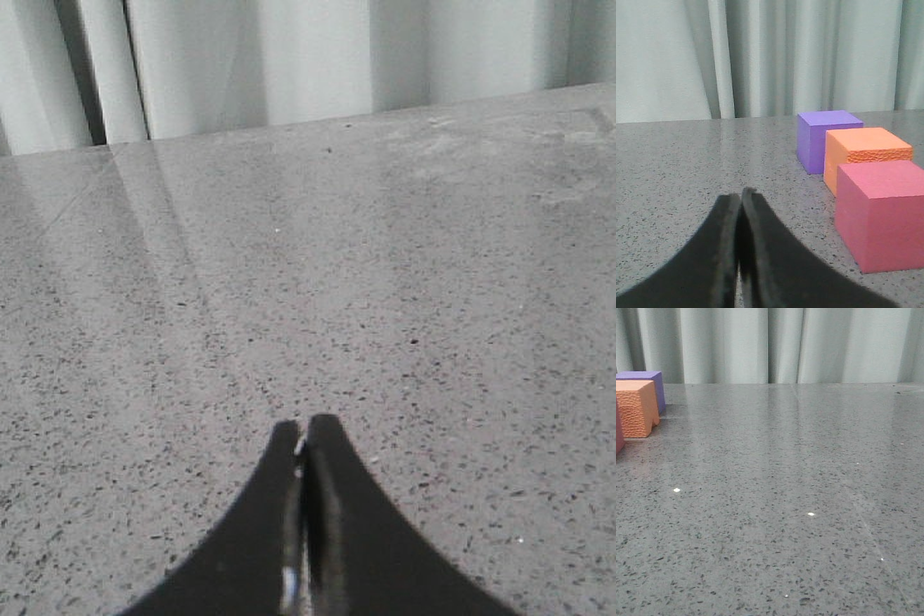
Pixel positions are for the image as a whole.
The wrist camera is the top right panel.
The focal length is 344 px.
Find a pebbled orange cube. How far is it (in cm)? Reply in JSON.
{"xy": [865, 156], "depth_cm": 30.6}
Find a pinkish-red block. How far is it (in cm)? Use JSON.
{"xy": [893, 216], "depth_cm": 23.0}
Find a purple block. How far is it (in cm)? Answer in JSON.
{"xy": [813, 143], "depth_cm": 39.0}
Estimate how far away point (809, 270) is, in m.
0.07
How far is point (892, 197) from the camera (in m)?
0.23
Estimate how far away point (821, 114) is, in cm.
42.9
